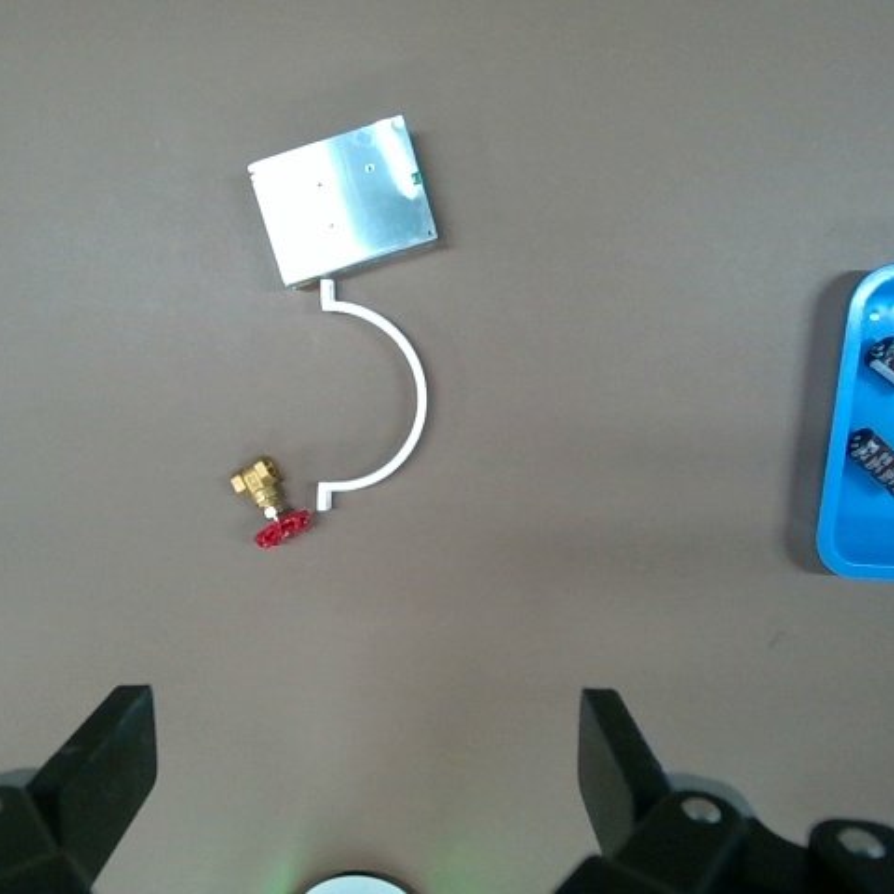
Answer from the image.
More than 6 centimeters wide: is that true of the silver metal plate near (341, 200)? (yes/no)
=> Yes
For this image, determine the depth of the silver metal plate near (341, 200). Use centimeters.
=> 57.2 centimeters
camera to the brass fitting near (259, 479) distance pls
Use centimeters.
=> 62.9 centimeters
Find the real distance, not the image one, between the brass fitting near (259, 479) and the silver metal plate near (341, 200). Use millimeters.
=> 243 millimeters
